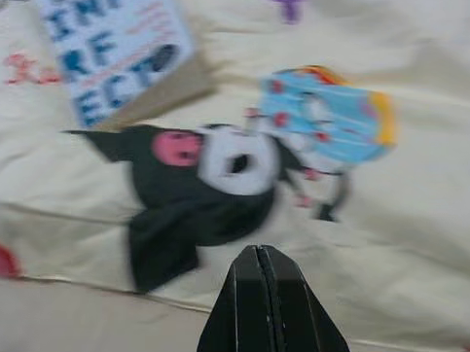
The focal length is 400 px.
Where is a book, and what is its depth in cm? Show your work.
Location: (130, 62)
Opposite edges: (60, 63), (182, 18)
Apparent size = sqrt((182 - 60)^2 + (63 - 18)^2) = 130 px
True size: about 13.8 cm
Depth = focal length * true size / apparent size = 400 * 13.8 / 130 = 42.5 cm
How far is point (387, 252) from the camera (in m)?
0.31
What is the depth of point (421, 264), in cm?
31.1
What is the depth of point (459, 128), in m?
0.34
